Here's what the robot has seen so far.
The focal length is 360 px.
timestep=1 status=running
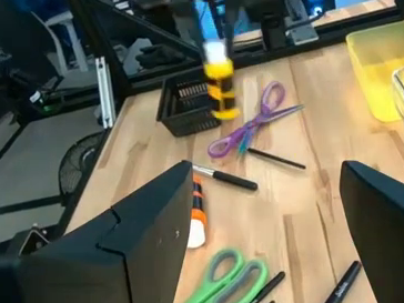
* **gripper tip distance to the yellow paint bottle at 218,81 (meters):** 0.345
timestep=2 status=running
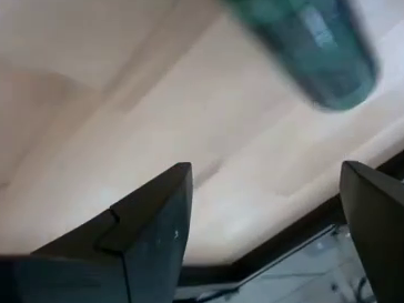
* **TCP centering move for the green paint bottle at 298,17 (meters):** 0.006 to the right / 0.047 up
